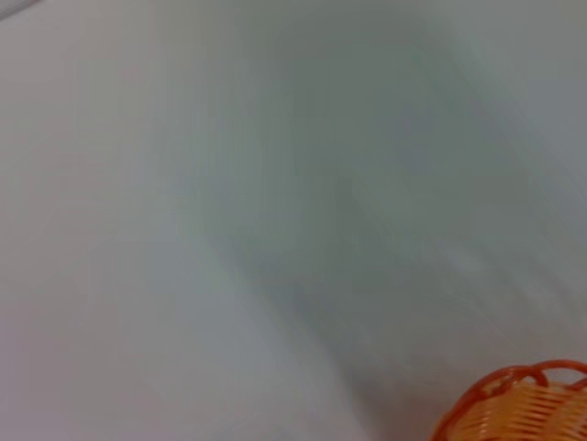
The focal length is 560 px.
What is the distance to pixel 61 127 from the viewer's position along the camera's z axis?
0.844ft

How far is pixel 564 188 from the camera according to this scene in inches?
11.22

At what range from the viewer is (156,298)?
24.0 cm

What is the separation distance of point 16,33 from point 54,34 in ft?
0.056

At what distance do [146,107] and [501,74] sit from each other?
185mm

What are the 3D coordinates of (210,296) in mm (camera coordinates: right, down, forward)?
(-33, 32, 243)

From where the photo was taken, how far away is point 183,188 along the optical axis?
25.6 centimetres

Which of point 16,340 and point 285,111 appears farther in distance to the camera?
point 285,111

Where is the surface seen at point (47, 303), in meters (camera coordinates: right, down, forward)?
(-0.099, 0.033, 0.234)

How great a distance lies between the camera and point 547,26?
0.313 metres

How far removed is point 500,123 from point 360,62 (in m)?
0.078

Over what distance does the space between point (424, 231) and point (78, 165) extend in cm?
16.2

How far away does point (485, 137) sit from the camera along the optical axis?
28.7cm

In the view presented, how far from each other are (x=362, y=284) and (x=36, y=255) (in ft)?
0.467

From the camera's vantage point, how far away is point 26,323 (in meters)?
0.230

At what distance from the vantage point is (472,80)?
0.971 ft

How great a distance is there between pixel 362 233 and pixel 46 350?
14.5cm

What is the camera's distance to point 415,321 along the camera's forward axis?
254 millimetres

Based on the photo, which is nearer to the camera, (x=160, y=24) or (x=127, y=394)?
(x=127, y=394)

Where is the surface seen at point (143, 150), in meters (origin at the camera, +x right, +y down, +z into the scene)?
(-0.066, -0.034, 0.259)

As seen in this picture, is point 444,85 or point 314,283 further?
point 444,85
